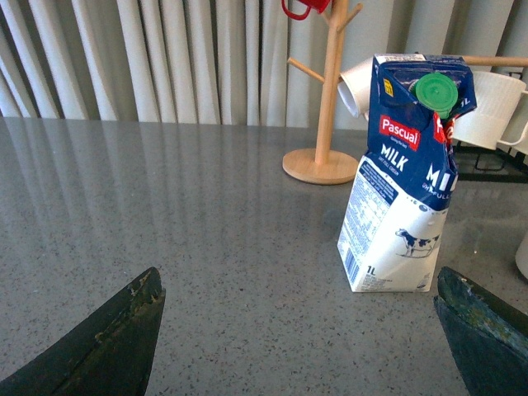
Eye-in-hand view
Should the photographer's focus distance for the wooden mug tree be set farther or nearer compared with that for the green cap at (435, 90)? Answer: farther
From the camera's view, if the gripper moved a little rightward, would the space between it and the wooden mug tree get smaller or larger? Answer: smaller
If the green cap at (435, 90) is tapped gently on its left side as the camera sees it, so it shifts a bit, are the wooden mug tree and the green cap at (435, 90) closer together or further apart afterwards? Answer: further apart
Suppose a sound pulse were emitted from the camera. Which would it hit later, the wooden mug tree or the green cap at (435, 90)? Answer: the wooden mug tree
For a grab at the centre of this view, which way would the grab be too far relative to the green cap at (435, 90), left or right? Answer: left
